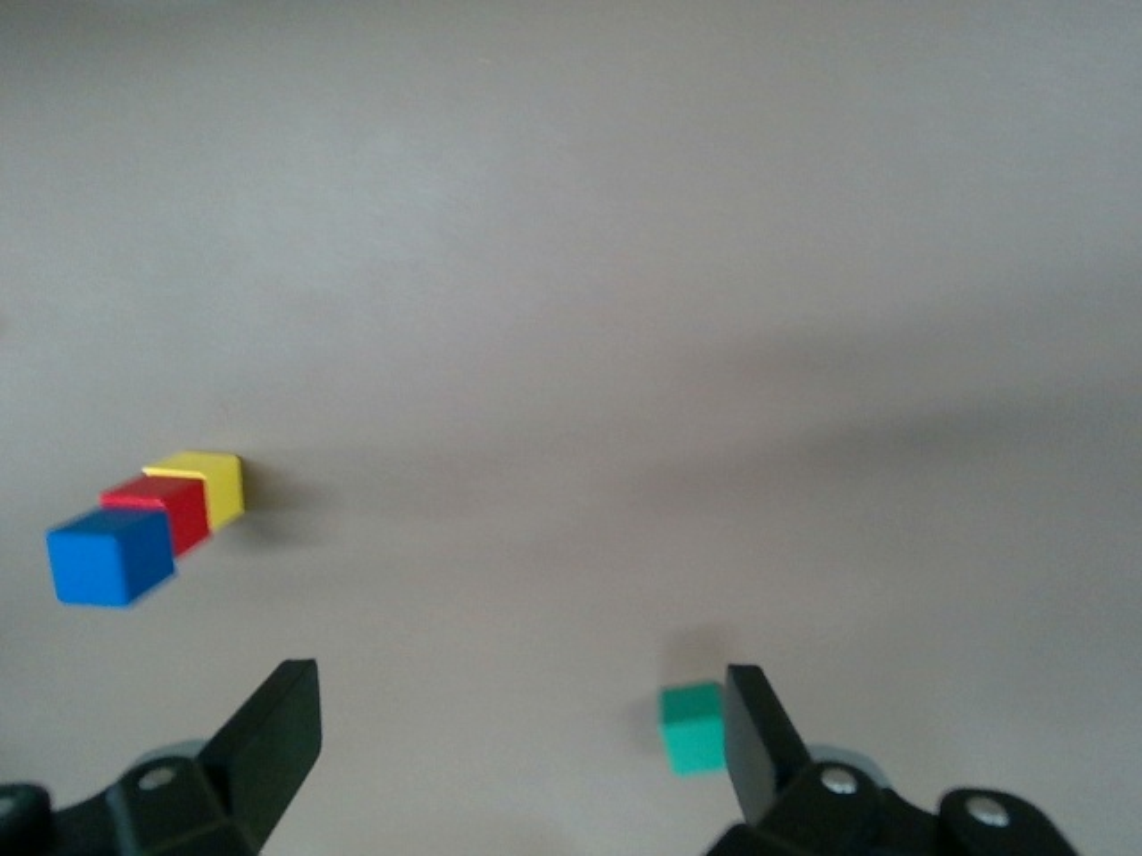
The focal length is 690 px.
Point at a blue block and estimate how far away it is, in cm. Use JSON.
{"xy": [109, 553], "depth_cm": 42.1}
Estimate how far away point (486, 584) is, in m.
0.57
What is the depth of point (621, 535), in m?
0.55
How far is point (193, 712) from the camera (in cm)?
63.4
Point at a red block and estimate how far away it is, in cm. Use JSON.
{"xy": [181, 498], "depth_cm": 48.8}
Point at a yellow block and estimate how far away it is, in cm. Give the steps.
Position in the image: (216, 468)
Edges: (177, 453), (243, 510)
Size in the image = sqrt((243 - 177)^2 + (510 - 453)^2) = 87 px
Physical size: about 6.9 cm
Depth = focal length * physical size / size in the image = 690 * 6.9 / 87 = 54.7 cm
